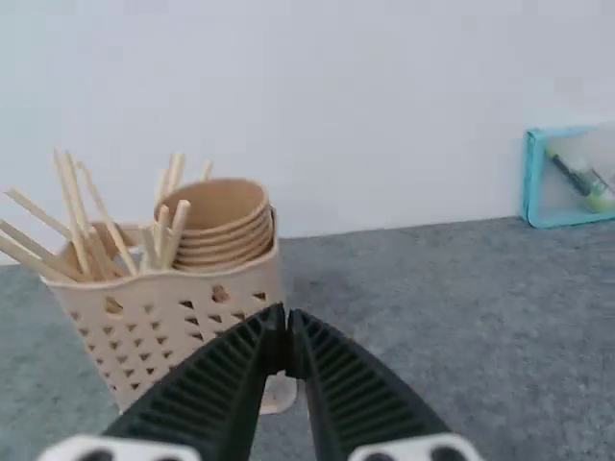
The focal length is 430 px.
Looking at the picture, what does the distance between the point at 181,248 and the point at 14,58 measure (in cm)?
35.3

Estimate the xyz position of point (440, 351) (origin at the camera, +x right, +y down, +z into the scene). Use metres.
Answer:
(0.112, 0.108, 0.392)

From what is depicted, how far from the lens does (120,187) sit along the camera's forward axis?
21.47 inches

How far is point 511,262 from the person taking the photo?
48.8 centimetres

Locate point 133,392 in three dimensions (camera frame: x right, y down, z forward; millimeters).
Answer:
(-137, 120, 324)

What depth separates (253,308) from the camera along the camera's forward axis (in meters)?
0.292

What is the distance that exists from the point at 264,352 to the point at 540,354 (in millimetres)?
345

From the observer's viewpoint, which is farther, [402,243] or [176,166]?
[402,243]

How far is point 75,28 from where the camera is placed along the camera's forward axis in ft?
1.452

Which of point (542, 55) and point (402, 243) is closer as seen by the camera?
point (542, 55)

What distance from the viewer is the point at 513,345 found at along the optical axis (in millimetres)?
390

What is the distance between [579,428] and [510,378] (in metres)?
0.058

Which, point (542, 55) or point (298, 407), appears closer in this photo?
point (298, 407)

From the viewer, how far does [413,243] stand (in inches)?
21.11

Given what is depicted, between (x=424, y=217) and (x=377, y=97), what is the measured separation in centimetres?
17.4

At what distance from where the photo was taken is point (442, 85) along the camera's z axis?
47.7 cm

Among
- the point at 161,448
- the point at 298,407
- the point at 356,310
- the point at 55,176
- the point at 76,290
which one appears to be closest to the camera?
the point at 161,448

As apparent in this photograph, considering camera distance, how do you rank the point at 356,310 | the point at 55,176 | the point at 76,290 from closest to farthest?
the point at 76,290, the point at 356,310, the point at 55,176

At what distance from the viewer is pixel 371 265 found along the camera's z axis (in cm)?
50.5

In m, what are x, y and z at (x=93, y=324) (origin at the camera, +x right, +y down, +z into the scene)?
(-0.146, 0.061, 0.285)

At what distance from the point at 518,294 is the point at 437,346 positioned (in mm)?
114

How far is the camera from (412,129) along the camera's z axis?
0.505 meters

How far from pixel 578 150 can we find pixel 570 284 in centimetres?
16.6
